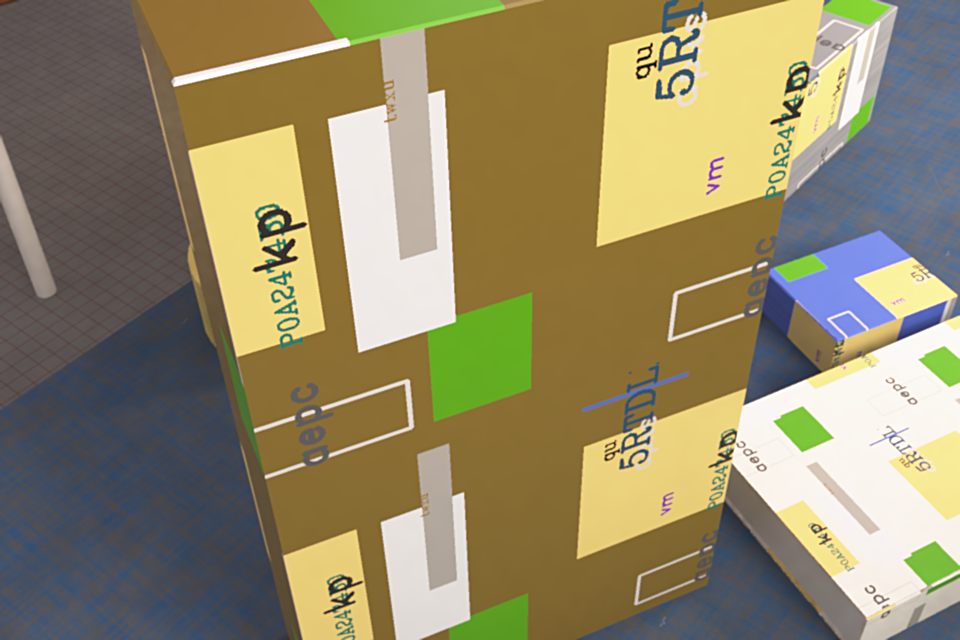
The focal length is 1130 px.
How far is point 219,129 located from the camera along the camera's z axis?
0.909 ft

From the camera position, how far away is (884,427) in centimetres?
56.6

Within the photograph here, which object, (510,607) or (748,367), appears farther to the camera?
(510,607)

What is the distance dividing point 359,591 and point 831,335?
320mm

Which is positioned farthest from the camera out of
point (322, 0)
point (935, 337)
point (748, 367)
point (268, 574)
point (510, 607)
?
point (935, 337)

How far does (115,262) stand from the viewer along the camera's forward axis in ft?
5.479

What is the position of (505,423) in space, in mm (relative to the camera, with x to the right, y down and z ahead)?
(9, 36, 395)

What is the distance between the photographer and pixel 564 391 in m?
0.398

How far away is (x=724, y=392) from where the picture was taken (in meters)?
0.439

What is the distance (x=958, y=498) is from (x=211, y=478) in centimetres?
36.9

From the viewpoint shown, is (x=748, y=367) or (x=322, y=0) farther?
(x=748, y=367)

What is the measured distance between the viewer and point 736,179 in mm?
366

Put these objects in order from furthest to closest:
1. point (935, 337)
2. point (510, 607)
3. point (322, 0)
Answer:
1. point (935, 337)
2. point (510, 607)
3. point (322, 0)

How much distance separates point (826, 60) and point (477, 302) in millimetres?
447

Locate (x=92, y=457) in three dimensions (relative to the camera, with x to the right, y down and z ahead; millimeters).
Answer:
(-206, 73, 602)

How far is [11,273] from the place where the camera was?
5.434 ft

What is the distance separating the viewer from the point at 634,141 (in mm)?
337

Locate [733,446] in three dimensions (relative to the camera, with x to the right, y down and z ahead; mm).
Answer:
(104, 52, 467)

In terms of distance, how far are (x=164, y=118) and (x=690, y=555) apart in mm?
312

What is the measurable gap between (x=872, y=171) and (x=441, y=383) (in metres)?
0.509

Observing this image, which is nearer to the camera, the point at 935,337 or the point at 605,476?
the point at 605,476

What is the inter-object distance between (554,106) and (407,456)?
13.4cm

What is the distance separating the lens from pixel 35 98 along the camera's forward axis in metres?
2.010
